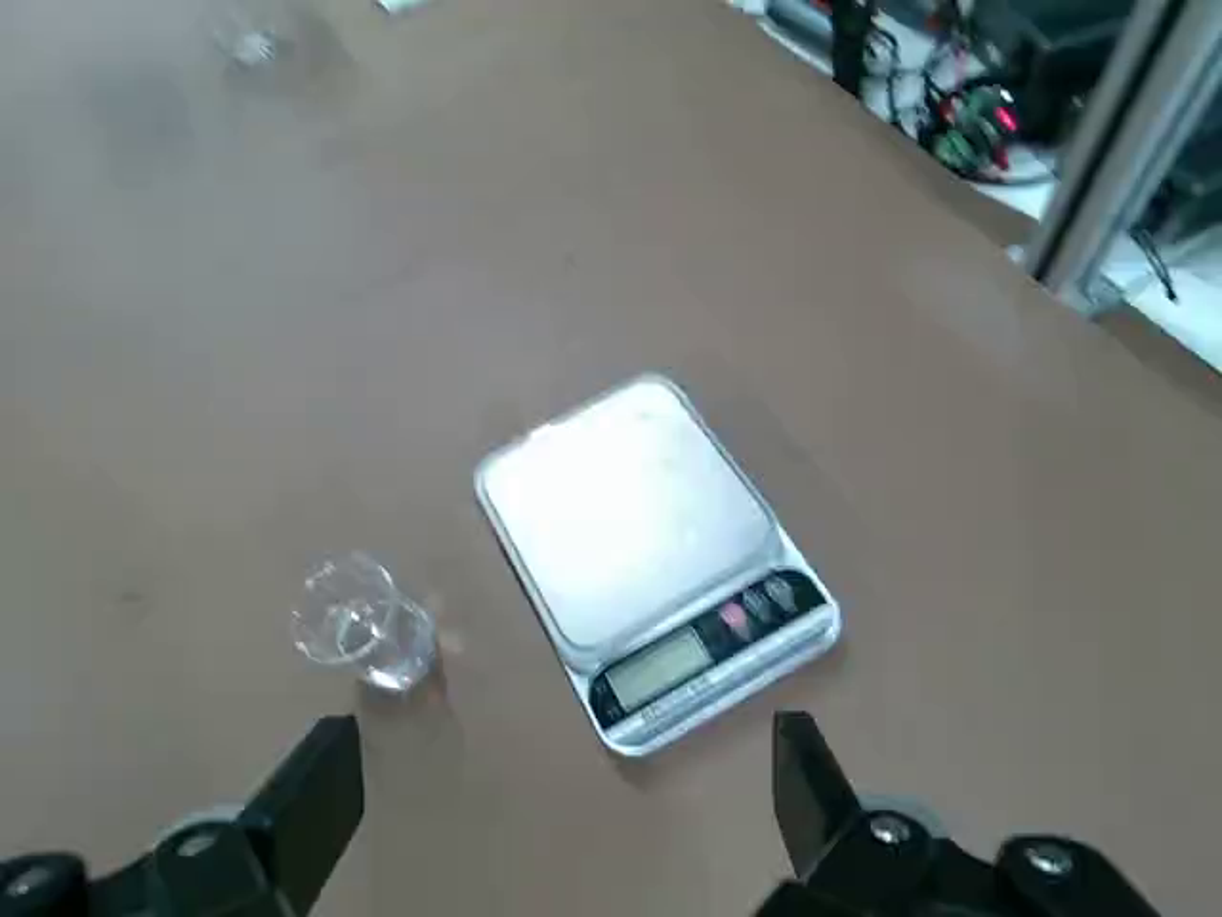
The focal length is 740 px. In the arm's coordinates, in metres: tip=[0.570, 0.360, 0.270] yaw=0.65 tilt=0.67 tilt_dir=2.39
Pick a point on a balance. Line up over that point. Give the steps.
Balance: pixel (676, 600)
Where the gripper would land: (668, 828)
Gap right in the image ≈ 0.012 m
Gap up in the image ≈ 0.110 m
Image right, in the arm's axes = (cos(yaw), sin(yaw)) = (cos(0.65), sin(0.65)) = (0.796, 0.605)
Image up, in the arm's axes = (-sin(yaw), cos(yaw)) = (-0.605, 0.796)
Move = gap right × image right + gap up × image up = 0.012 × (0.796, 0.605) + 0.110 × (-0.605, 0.796) = (-0.057, 0.095) m
Target = tip + move = (0.570, 0.360) + (-0.057, 0.095) = (0.513, 0.455) m
Length of the move = √((-0.057)² + 0.095²) = 0.111 m
Lined up already (within 0.02 m)? 0.111 ≥ 0.02, so no
